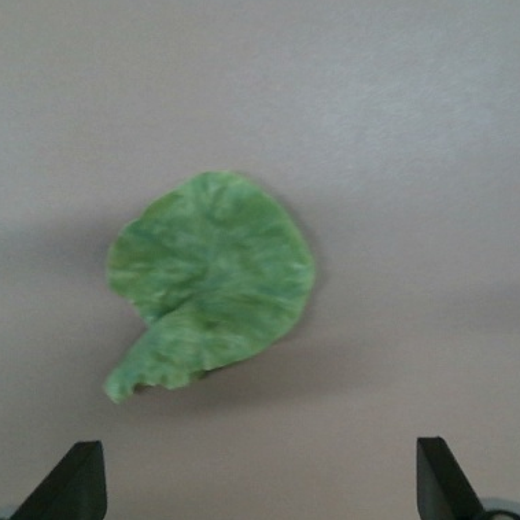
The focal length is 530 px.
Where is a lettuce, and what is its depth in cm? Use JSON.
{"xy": [213, 279], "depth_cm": 29.7}
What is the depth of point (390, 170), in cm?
29.5
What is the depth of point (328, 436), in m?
0.319
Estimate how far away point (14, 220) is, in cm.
29.8
